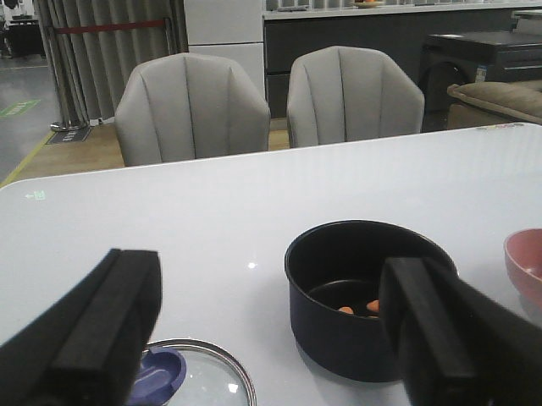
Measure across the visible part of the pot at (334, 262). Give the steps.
Actual span ≈ 17.2 cm
Opposite edges: (317, 363), (390, 224)
Span in pixels = √((390 - 317)² + (363 - 224)²) = 157 px
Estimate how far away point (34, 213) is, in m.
0.73
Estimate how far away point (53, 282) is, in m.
0.56
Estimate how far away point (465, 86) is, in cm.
188.4
